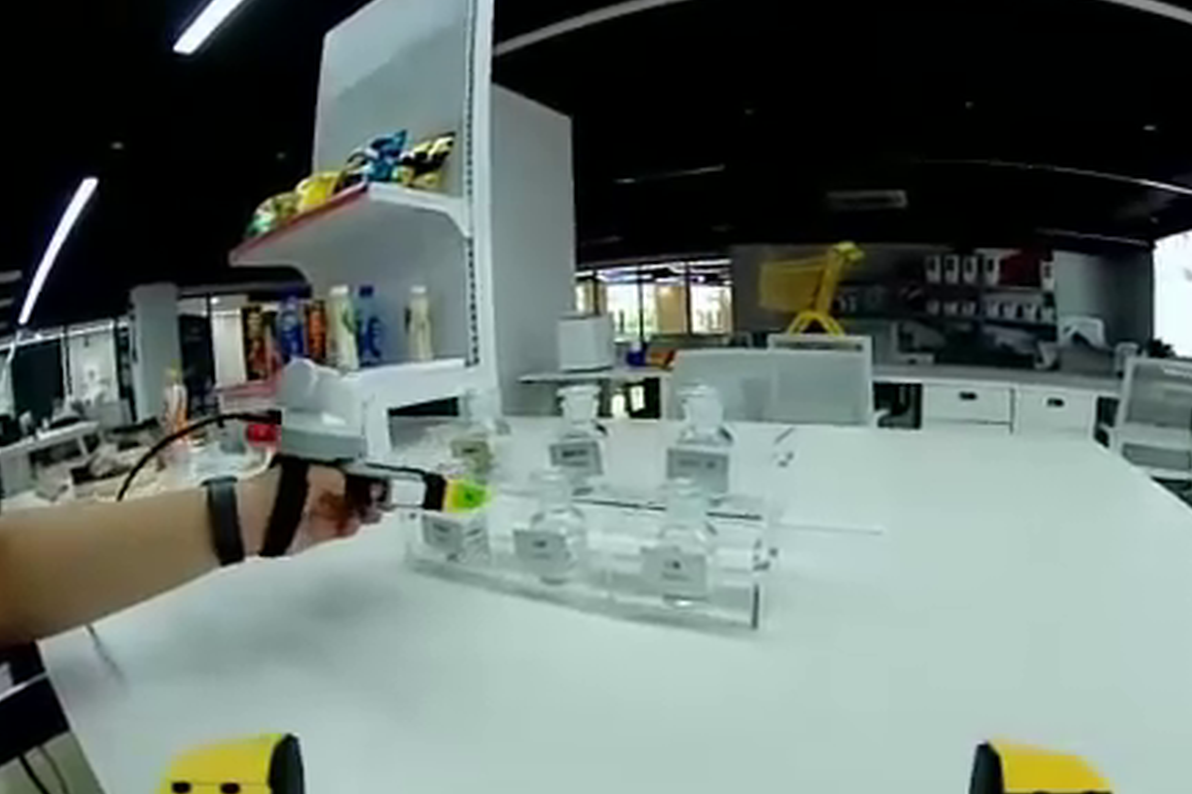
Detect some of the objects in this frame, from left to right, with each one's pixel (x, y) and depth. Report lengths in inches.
- white display shelf: [343, 241]; 48.5 in
- clear glass bottle: [478, 442]; 21.0 in
- clear glass bottle: [553, 547]; 17.9 in
- clear glass bottle: [575, 450]; 19.1 in
- clear glass bottle: [680, 566]; 16.0 in
- clear glass bottle: [702, 453]; 17.2 in
- white office chair: [743, 379]; 50.6 in
- yellow shopping cart: [804, 288]; 102.9 in
- white office chair: [809, 384]; 48.4 in
- white drawer cabinet: [942, 403]; 87.2 in
- white drawer cabinet: [1038, 412]; 78.9 in

